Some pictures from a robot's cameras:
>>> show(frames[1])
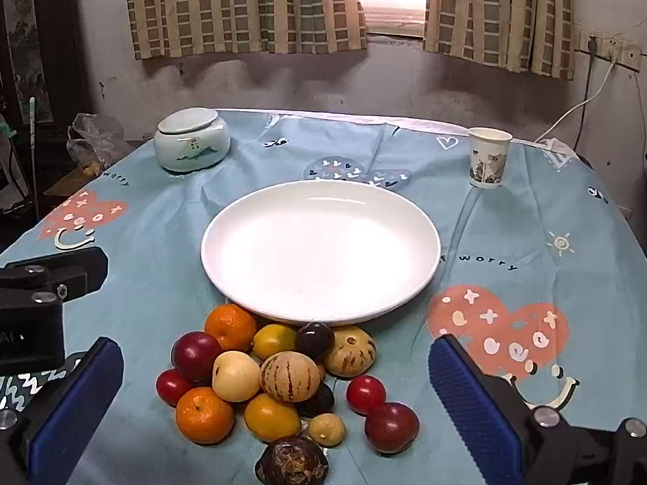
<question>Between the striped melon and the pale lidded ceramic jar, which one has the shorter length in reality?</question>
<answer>striped melon</answer>
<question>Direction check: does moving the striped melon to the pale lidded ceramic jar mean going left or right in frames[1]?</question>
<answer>left</answer>
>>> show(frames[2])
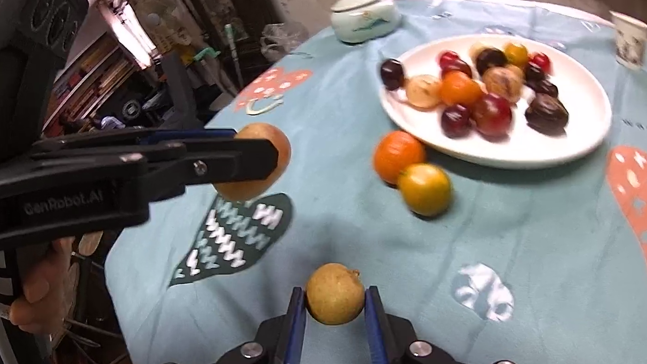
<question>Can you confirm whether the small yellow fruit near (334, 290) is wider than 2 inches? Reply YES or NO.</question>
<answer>NO.</answer>
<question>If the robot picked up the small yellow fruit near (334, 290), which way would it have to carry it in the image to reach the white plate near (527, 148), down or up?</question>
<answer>up</answer>
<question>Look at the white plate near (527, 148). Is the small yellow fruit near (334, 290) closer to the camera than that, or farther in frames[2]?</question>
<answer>closer</answer>
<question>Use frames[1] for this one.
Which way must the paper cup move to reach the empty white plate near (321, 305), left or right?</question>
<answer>left</answer>
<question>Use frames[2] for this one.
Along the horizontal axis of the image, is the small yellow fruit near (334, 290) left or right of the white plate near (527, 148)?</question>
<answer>left</answer>
